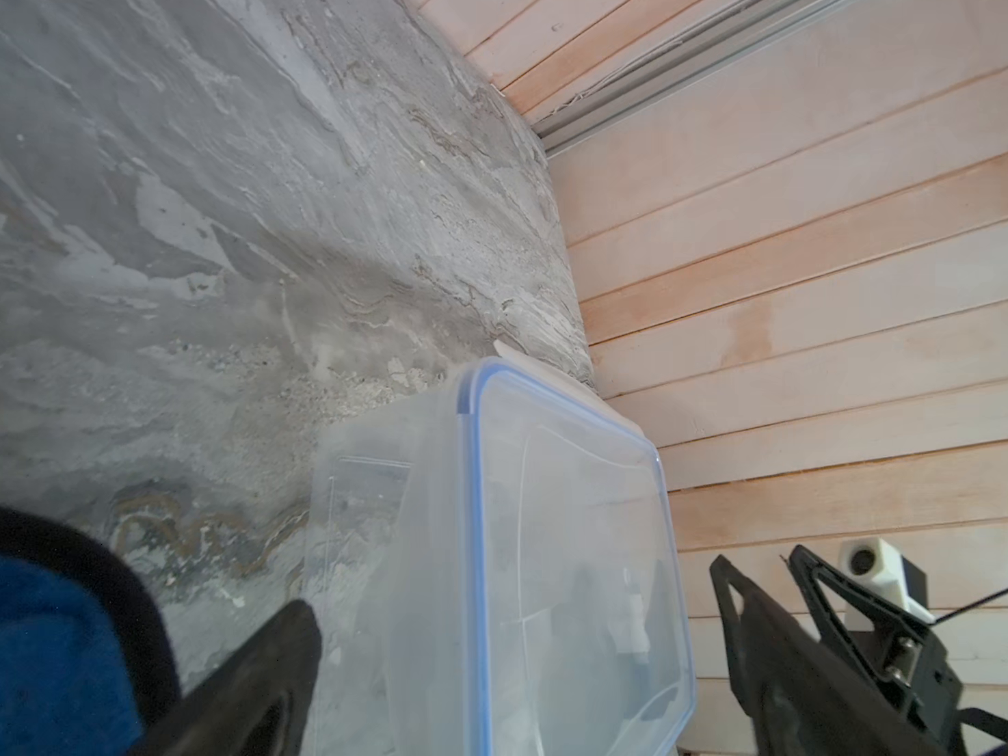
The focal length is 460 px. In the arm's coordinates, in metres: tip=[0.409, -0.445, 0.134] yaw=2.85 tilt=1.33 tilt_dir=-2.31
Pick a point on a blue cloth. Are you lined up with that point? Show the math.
Blue cloth: pixel (5, 668)
Spot straight below the gripper: (214, 642)
Gap right in the image: about -0.054 m
Gap up in the image: about -0.009 m
Image right, in the arm's axes = (cos(yaw), sin(yaw)) = (cos(2.85), sin(2.85)) = (-0.958, 0.287)
Image up, in the arm's axes = (-sin(yaw), cos(yaw)) = (-0.287, -0.958)
Move = gap right * image right + gap up * image up = -0.054 * (-0.958, 0.287) + (-0.009) * (-0.287, -0.958) = (0.054, -0.007) m
Target = tip + move = (0.409, -0.445) + (0.054, -0.007) = (0.463, -0.452) m
Length of the move = sqrt(0.054^2 + (-0.007)^2) = 0.054 m
Lined up (within 0.02 m)? 0.054 >= 0.02, so no
